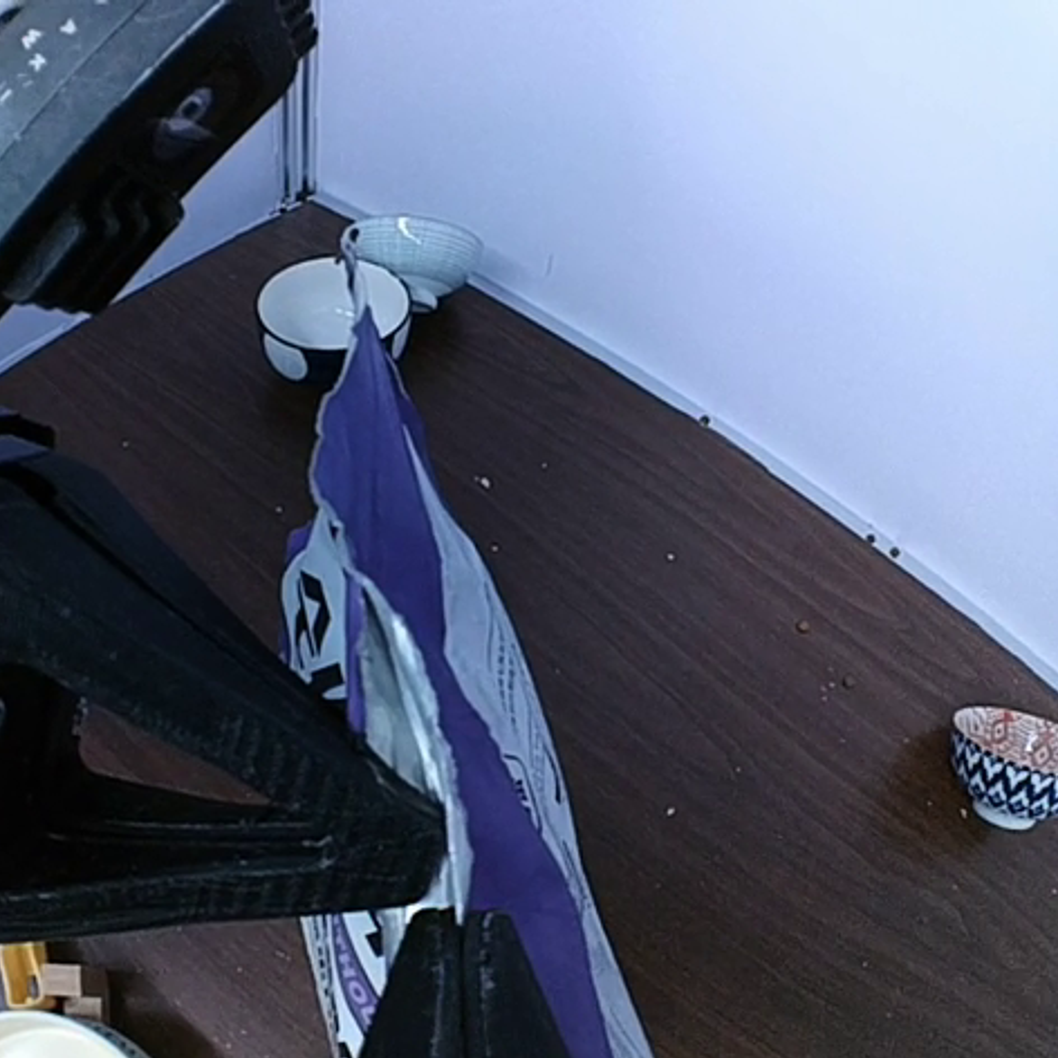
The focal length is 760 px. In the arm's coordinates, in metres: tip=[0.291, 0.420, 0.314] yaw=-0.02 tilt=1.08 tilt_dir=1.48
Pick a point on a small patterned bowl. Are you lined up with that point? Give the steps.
Small patterned bowl: pixel (1029, 790)
Where the gripper would land if it went straight down: (389, 1010)
Gap right in the picture ≈ 0.371 m
Gap up in the picture ≈ 0.075 m
Picture right, in the arm's axes = (cos(yaw), sin(yaw)) = (cos(-0.02), sin(-0.02)) = (1.000, -0.020)
Picture up, in the arm's axes = (-sin(yaw), cos(yaw)) = (0.020, 1.000)
Move = gap right × picture right + gap up × picture up = 0.371 × (1.000, -0.020) + 0.075 × (0.020, 1.000) = (0.372, 0.068) m
Target = tip + move = (0.291, 0.420) + (0.372, 0.068) = (0.663, 0.488) m
Length of the move = √(0.372² + 0.068²) = 0.378 m
Lined up (within 0.02 m)? 0.378 ≥ 0.02, so no
